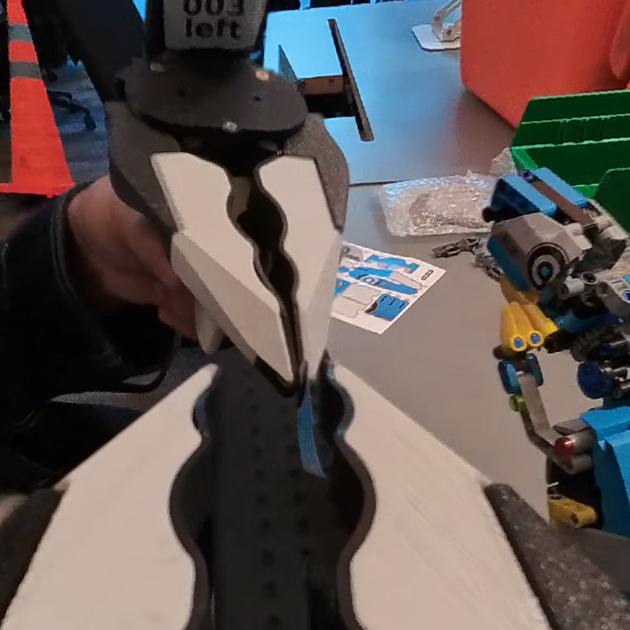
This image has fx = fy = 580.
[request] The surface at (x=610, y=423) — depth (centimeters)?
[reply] The camera is 22.9 centimeters from the surface at (x=610, y=423).
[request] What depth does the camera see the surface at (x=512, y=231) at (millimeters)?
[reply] Roughly 271 millimeters from the viewpoint.
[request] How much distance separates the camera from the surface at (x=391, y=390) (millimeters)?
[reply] It's about 477 millimeters away.
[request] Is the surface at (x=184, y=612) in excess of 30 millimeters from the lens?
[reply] Yes
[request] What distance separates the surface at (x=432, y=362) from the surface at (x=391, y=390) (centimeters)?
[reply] That's roughly 5.1 centimeters.
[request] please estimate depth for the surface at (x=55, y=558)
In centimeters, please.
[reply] 7.4 centimeters or so.
